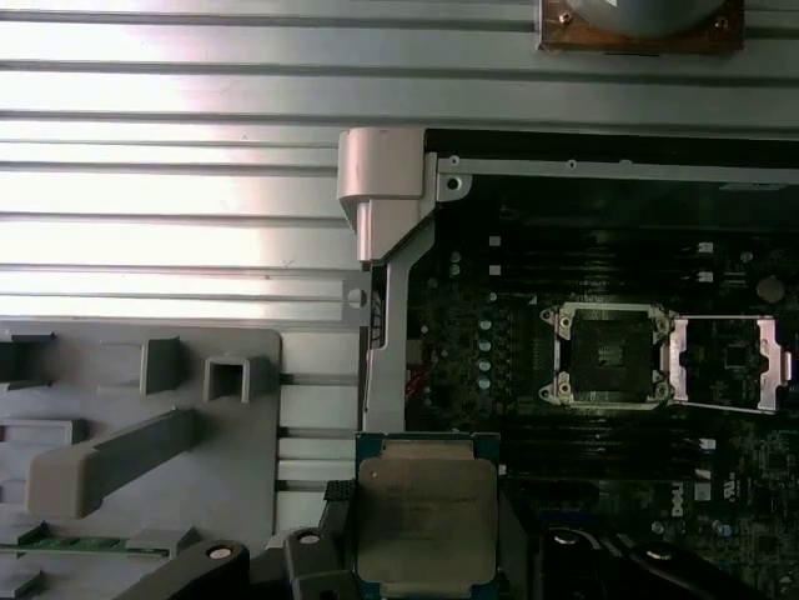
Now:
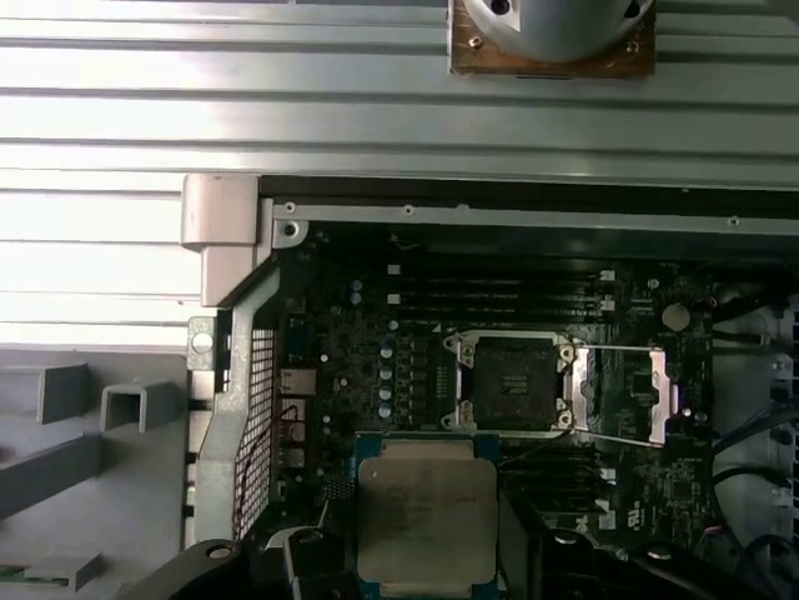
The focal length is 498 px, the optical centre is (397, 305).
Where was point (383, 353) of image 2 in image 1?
[483, 324]
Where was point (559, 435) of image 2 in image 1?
[656, 406]
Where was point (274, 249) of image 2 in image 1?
[437, 202]
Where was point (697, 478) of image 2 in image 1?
[791, 450]
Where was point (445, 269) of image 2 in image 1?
[541, 242]
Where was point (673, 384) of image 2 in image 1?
[785, 351]
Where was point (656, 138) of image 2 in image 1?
[742, 114]
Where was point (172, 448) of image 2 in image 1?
[265, 421]
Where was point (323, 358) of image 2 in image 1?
[424, 329]
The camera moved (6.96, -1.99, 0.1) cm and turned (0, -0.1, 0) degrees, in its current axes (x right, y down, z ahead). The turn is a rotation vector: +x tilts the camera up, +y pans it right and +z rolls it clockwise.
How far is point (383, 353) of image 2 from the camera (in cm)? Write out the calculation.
Match in image 1: (483, 324)
Lens distortion: small
Without the rotation = (483, 324) rotated by (0, 0.1, 0) degrees = (484, 324)
Parallax in x = 484 - 383 = 101 px
Pixels from centre = 484 - 397 = 87 px
Depth = (focal length · move right - pixels from centre · move ahead) / parallax = (498 · 6.96 - 87 · 0.1) / 101 = (3466.08 - 8.7) / 101 = 3457.38 / 101 = 34.2 cm
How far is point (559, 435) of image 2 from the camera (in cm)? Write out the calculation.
Match in image 1: (656, 406)
Lens distortion: small
Without the rotation = (656, 406) rotated by (0, 0.1, 0) degrees = (657, 406)
Parallax in x = 657 - 559 = 98 px
Pixels from centre = 657 - 397 = 260 px
Depth = (focal length · move right - pixels from centre · move ahead) / parallax = (498 · 6.96 - 260 · 0.1) / 98 = (3466.08 - 26) / 98 = 3440.08 / 98 = 35.1 cm
